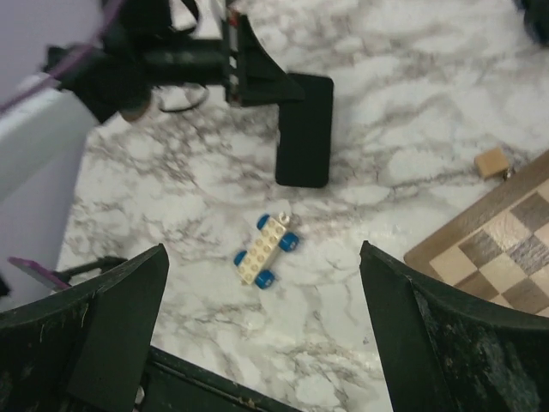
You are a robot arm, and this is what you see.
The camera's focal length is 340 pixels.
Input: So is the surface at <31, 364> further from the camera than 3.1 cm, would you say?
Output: Yes.
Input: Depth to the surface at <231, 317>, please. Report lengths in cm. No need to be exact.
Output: Around 51 cm.
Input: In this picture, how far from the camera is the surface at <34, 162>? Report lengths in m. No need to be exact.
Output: Around 0.33 m.
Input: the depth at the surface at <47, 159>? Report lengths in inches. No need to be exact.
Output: Around 13 in.
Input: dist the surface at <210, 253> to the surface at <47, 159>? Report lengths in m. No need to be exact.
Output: Around 0.27 m.
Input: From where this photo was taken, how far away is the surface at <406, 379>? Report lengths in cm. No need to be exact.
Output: Around 10 cm.
